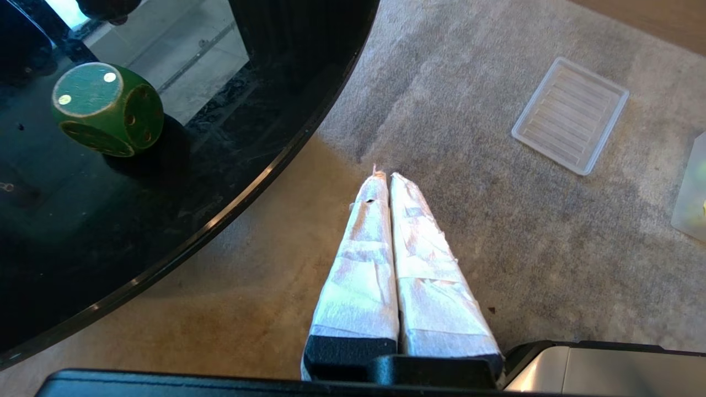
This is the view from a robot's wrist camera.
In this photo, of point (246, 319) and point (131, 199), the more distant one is point (246, 319).
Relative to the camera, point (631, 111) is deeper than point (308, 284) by 154 mm.
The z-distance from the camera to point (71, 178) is 275 mm.
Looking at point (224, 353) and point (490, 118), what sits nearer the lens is point (224, 353).
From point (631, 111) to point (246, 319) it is 979 mm.
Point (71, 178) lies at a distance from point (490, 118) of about 790 mm.
